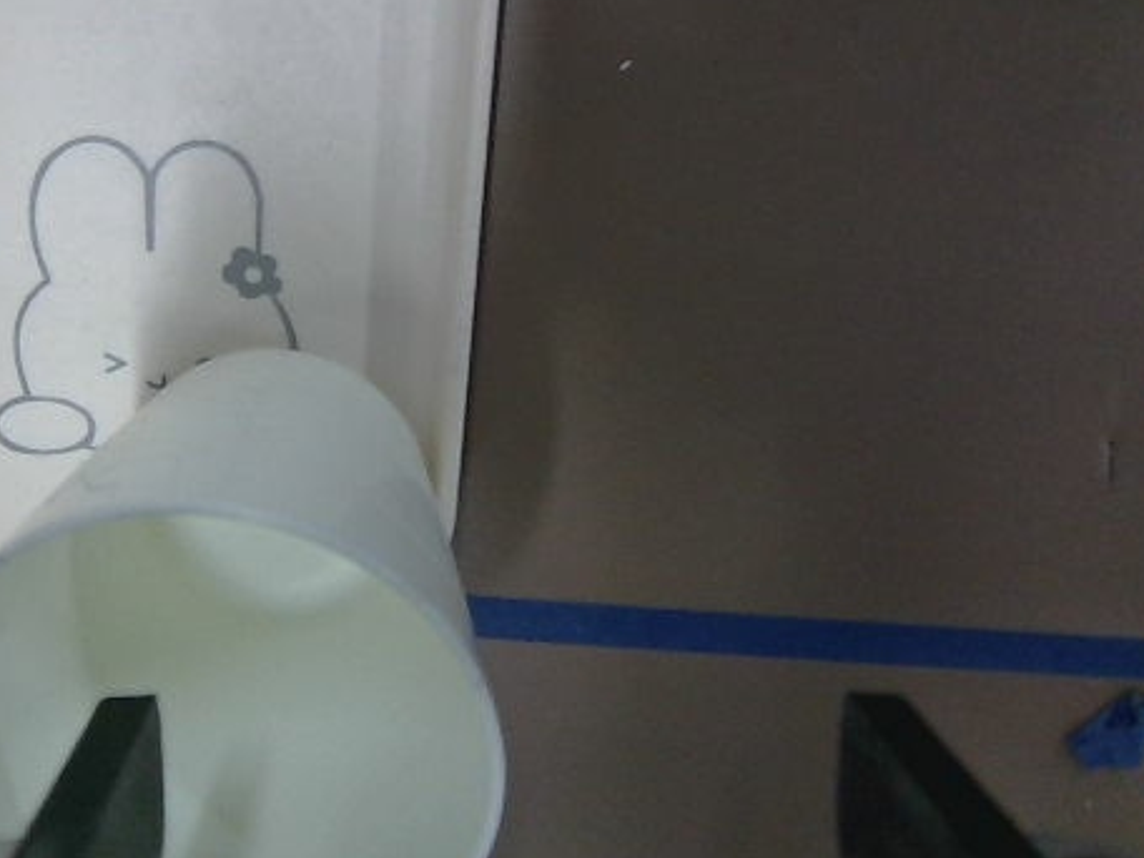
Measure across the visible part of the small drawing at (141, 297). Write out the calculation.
Real size: about 4.7 cm
Opposite edges: (29, 293), (282, 304)
Apparent size = sqrt((282 - 29)^2 + (304 - 293)^2) = 253 px
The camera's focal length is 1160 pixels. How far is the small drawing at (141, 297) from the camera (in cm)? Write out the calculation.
Depth = focal length * real size / apparent size = 1160 * 4.7 / 253 = 21.5 cm
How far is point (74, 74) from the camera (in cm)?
20.1
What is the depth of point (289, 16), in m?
0.198
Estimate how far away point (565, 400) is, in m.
0.223
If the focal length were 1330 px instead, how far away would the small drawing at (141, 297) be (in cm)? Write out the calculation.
Depth = focal length * real size / apparent size = 1330 * 4.7 / 253 = 24.7 cm
